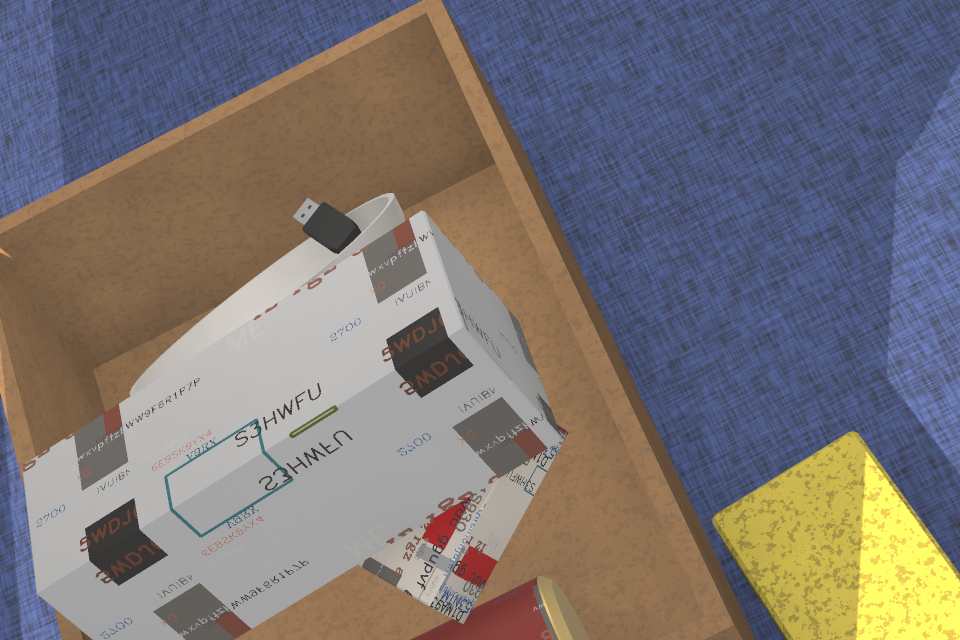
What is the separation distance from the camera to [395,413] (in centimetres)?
96.3

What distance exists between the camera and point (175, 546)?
0.982 metres

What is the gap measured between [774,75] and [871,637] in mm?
336

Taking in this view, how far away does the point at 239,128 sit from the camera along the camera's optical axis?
117.5cm

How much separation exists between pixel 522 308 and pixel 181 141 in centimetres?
18.4

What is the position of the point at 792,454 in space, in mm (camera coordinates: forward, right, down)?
(1098, 141, 61)

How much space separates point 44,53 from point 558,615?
57.3 cm

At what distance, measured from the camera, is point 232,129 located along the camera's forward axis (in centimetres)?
117.4

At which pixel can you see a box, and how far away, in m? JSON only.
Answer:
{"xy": [288, 448], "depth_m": 0.962}

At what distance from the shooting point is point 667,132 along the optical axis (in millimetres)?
1225

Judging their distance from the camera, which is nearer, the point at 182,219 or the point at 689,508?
the point at 689,508

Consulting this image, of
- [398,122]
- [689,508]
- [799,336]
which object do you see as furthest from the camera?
[398,122]

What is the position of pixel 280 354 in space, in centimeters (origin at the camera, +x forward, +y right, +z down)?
(99.2, -8.1, 1.4)

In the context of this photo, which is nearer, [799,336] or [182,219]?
[799,336]

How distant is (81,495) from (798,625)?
0.302 m

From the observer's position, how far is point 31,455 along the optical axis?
1.093 m

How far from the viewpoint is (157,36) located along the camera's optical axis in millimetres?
1394

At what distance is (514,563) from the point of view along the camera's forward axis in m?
1.114
